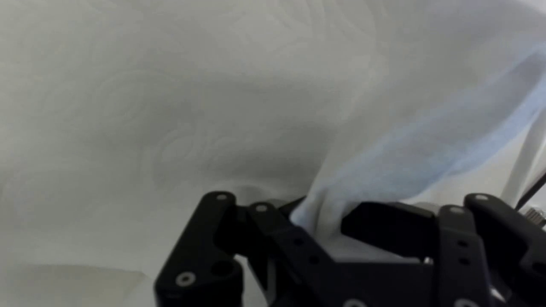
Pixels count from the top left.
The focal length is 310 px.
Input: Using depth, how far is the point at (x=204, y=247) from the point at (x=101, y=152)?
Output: 114 mm
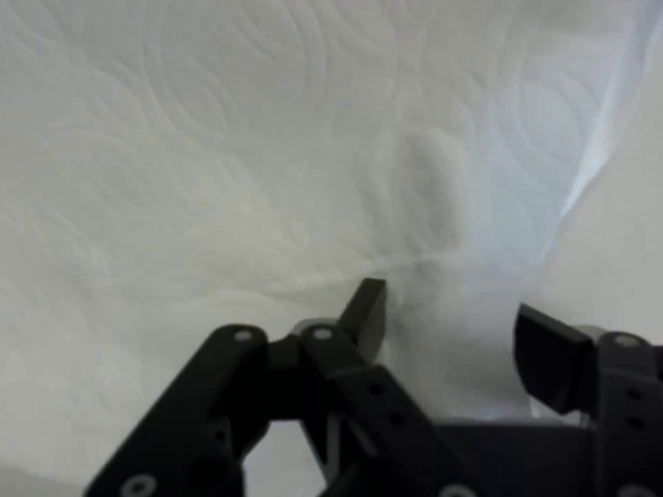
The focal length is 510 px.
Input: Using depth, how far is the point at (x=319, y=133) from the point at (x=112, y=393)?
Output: 129 mm
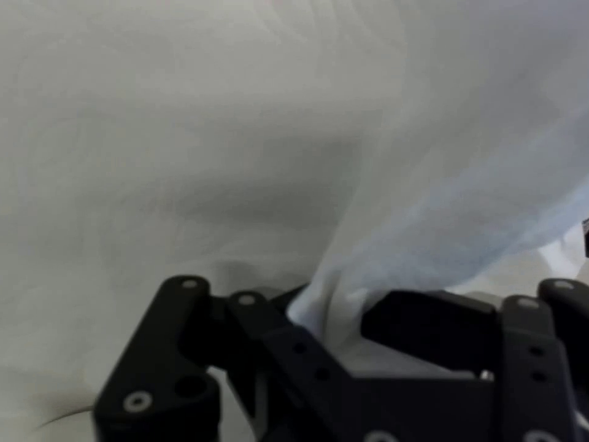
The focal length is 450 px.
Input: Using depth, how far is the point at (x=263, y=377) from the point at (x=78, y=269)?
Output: 148 mm
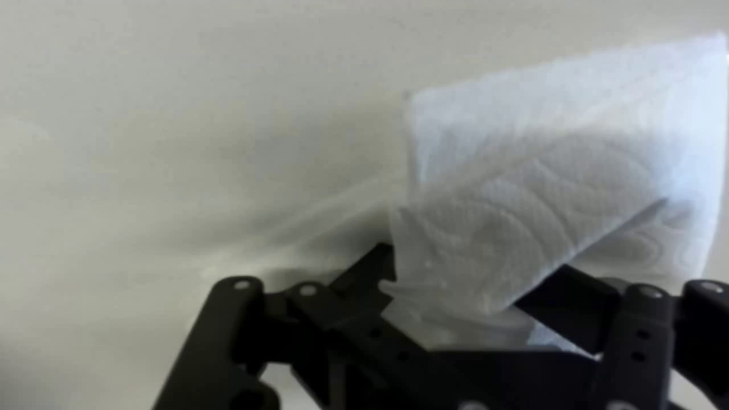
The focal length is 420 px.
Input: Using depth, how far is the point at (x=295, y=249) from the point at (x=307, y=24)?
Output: 78 mm
